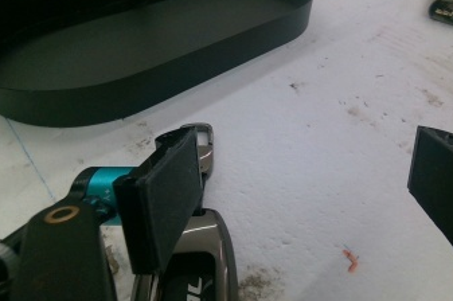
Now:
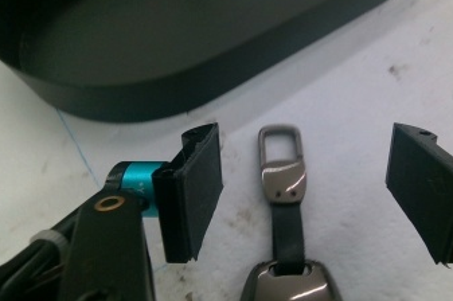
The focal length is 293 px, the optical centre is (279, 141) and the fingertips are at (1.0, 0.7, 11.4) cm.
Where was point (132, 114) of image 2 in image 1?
[74, 118]
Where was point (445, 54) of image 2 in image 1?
[335, 75]
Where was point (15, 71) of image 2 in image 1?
out of view
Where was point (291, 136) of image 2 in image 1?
[205, 132]
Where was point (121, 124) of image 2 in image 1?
[64, 128]
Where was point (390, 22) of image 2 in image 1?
[295, 53]
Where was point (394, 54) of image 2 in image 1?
[296, 75]
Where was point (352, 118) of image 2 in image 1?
[257, 119]
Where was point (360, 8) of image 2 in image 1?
[270, 43]
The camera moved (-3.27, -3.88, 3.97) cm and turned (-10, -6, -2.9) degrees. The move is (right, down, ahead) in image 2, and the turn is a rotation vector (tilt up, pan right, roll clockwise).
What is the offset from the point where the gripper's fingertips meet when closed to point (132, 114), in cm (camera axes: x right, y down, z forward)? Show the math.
Match in image 1: (74, 118)
Lens distortion: small
Without the rotation = (74, 118) rotated by (10, 6, 2.9) degrees = (114, 59)
Parallax in y = 59 − 114 = -55 px
Pixels from centre = 59 − 141 = -82 px
Depth = (focal length × move down − pixels from centre × move ahead) ÷ parallax = (293 × (-3.88) − (-82) × 3.97) ÷ (-55) = (-1136.84 − (-325.54)) ÷ (-55) = -811.3 ÷ (-55) = 14.8 cm
Right of the camera = (x − centre x) × depth ÷ focal length = (132 − 279) × 14.8 ÷ 293 = -7.4 cm
Down from the camera = (y − centre y) × depth ÷ focal length = (114 − 141) × 14.8 ÷ 293 = -1.4 cm
Offset = (right, down, depth) − fingertips = (-7.4, -1.4, 14.8) − (1.0, 0.7, 11.4) = (-8.4, -2.1, 3.4) cm
Between the fingers? no
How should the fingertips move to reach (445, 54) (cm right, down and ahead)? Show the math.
Match in image 1: (335, 75)
Lens distortion: small
Without the rotation = (335, 75) rotated by (10, 6, 2.9) degrees = (377, 20)
Parallax in x = 377 − 445 = -68 px
Pixels from centre = 377 − 279 = 98 px
Depth = (focal length × move right − pixels from centre × move ahead) ÷ parallax = (293 × (-3.27) − 98 × 3.97) ÷ (-68) = (-958.11 − 389.06) ÷ (-68) = -1347.17 ÷ (-68) = 19.8 cm
Right of the camera ≈ 11.3 cm
Down from the camera ≈ -6.0 cm
Offset = (right, down, depth) − fingertips = (11.3, -6.0, 19.8) − (1.0, 0.7, 11.4) = (10.3, -6.7, 8.4) cm
Between the fingers? no
